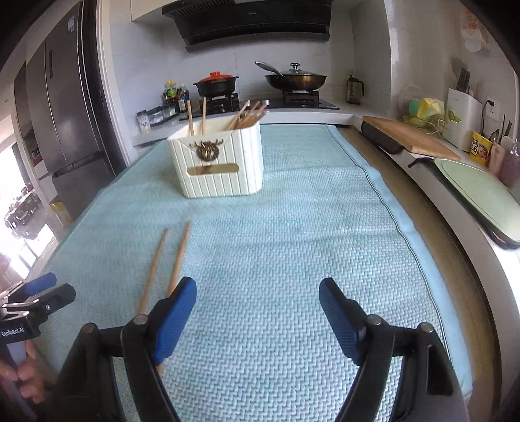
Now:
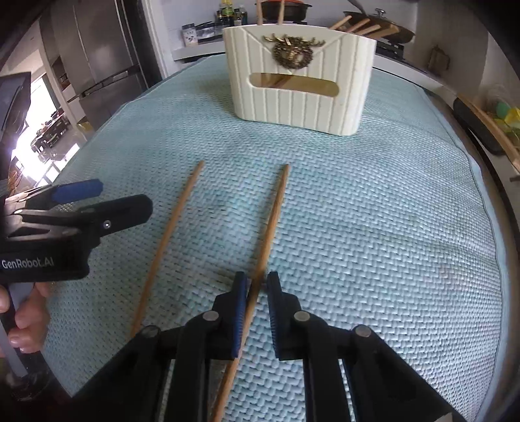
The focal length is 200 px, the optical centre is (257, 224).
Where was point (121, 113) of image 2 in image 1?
[101, 198]
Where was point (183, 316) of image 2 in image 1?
hidden
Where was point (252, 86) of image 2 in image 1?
[189, 175]
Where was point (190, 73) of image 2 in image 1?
[148, 161]
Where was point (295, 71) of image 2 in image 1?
[212, 162]
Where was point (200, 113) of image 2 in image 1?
[161, 197]
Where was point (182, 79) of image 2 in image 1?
[142, 166]
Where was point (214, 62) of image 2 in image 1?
[165, 148]
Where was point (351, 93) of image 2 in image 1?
[246, 166]
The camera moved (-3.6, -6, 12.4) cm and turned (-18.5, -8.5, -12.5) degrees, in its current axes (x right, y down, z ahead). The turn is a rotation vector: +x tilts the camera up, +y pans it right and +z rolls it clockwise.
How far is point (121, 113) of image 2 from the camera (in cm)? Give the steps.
Match in image 1: (101, 198)
Lens distortion: too large to triangulate
Estimated depth ≈ 31.9 cm
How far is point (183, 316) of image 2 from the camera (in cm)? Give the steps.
Match in image 1: hidden, so can't triangulate
Estimated depth ≈ 11.6 cm
